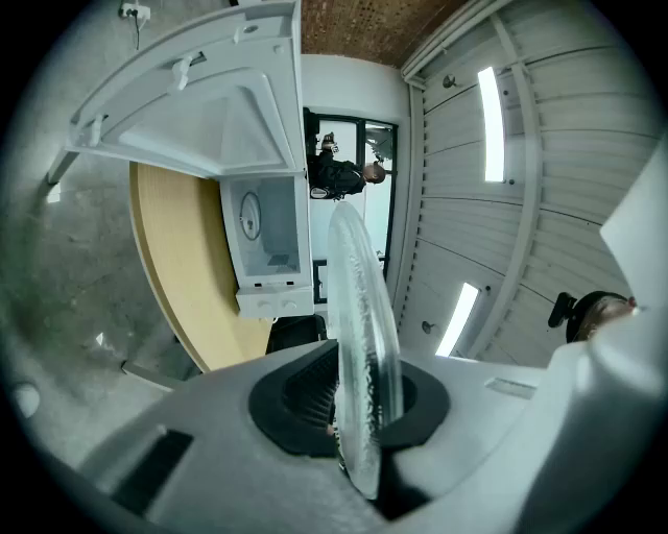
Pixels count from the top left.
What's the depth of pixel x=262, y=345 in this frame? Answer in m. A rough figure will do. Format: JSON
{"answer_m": 0.61}
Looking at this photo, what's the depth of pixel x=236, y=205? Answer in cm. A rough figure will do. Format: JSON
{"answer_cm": 39}
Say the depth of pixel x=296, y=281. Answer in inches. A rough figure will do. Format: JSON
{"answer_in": 19}
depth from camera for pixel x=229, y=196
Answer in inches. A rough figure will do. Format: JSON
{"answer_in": 14}
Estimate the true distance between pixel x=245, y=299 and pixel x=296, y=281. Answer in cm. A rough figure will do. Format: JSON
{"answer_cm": 17}
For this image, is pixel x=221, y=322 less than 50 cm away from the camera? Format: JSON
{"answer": true}
